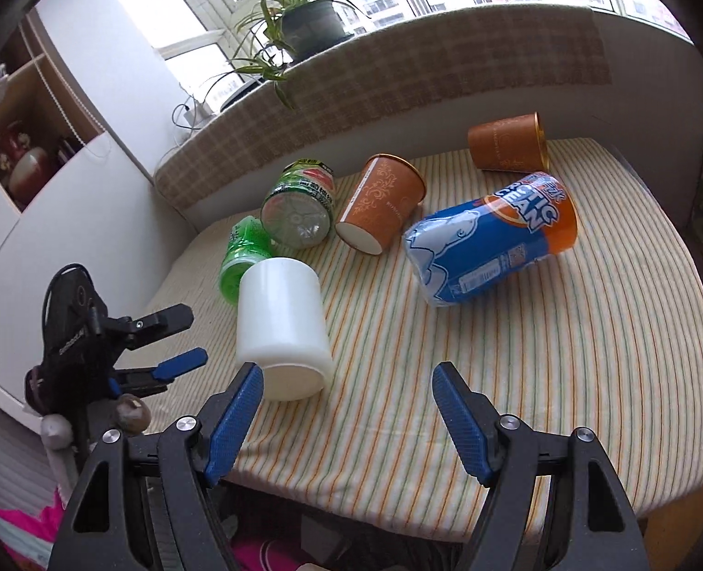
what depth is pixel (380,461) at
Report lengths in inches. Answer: Pixel (380,461) lies at roughly 6.1 in from the camera.
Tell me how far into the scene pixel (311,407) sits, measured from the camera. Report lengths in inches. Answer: In camera coordinates, pixel (311,407) has a depth of 8.0 in.
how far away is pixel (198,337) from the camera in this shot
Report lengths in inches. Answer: From the lens, pixel (198,337) is about 13.1 in away.
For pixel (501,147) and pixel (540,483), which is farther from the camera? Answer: Of pixel (501,147) and pixel (540,483), the more remote from the camera is pixel (501,147).
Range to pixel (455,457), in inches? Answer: The camera sees pixel (455,457) at a depth of 5.5 in.
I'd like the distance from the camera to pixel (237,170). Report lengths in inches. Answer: Along the camera's viewing axis, pixel (237,170) is 19.6 in out.
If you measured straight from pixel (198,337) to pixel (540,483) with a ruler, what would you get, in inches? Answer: The Euclidean distance from pixel (198,337) to pixel (540,483) measures 15.4 in.
